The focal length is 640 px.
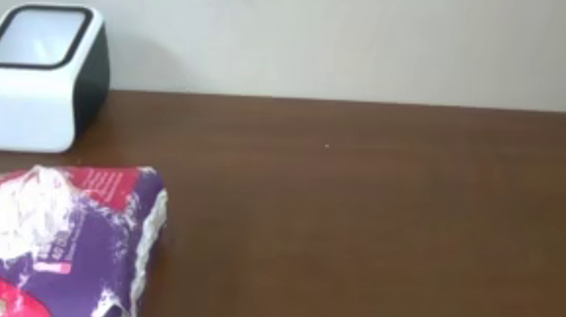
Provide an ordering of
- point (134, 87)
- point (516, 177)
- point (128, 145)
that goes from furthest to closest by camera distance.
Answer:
1. point (134, 87)
2. point (128, 145)
3. point (516, 177)

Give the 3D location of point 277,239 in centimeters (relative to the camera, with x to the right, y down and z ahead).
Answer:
(-0.3, 5.4, 42.4)

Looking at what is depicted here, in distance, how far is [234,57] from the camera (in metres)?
0.63

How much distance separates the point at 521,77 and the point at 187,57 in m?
0.33

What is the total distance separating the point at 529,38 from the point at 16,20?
0.47 m

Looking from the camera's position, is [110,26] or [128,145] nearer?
[128,145]

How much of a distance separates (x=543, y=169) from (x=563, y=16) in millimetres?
163

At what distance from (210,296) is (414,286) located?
122mm

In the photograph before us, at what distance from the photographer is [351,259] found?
40.3 centimetres

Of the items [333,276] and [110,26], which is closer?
[333,276]

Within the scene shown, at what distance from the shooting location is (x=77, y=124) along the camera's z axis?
53.2 centimetres

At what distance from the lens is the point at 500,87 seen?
0.62 meters

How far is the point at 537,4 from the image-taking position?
57.7 centimetres

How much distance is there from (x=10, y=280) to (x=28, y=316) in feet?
0.06

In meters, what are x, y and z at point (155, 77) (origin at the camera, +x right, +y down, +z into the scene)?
(-0.126, -0.081, 0.648)

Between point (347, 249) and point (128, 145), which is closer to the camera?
point (347, 249)

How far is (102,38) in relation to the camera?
1.905ft

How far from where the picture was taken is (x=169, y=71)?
643 mm

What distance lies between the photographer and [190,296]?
37.3 cm

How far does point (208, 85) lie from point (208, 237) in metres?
0.25

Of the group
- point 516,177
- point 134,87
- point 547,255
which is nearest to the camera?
point 547,255

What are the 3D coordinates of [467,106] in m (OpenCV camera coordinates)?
(0.185, -0.052, 0.625)

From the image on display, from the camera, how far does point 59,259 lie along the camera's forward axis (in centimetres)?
31.1
